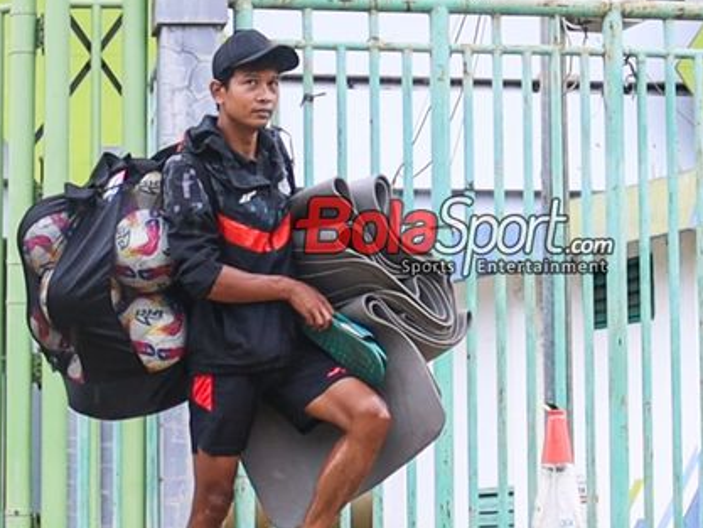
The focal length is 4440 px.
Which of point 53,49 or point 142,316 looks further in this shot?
point 53,49

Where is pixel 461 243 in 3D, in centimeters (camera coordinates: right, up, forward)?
(41, 8, 1670)

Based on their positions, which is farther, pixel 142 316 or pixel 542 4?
pixel 542 4

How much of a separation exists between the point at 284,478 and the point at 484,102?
2660cm

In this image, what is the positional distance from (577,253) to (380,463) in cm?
405

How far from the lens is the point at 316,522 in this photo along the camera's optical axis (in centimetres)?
1204

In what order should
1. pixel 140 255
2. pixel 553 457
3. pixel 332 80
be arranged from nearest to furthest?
1. pixel 140 255
2. pixel 553 457
3. pixel 332 80

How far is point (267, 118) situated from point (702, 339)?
458 centimetres

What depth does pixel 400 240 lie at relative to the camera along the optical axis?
12.6 meters

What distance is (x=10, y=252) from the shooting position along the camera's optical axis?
15.2 m

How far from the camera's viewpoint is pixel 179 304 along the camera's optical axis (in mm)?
12189

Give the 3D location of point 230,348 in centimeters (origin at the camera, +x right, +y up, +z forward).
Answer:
(-32, -23, 1188)

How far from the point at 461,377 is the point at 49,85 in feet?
57.6

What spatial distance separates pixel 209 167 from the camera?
39.6 ft

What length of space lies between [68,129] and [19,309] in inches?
25.3

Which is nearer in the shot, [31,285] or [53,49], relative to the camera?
[31,285]

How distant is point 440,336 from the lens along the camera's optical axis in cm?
1261

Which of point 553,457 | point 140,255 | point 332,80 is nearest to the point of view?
point 140,255

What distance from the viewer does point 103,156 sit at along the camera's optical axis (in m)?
12.8

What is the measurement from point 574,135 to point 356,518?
5772mm

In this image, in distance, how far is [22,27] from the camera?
15.4 m

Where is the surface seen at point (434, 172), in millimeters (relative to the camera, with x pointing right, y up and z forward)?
(299, 330, 16103)

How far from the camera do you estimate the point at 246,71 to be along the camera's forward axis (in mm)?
12016
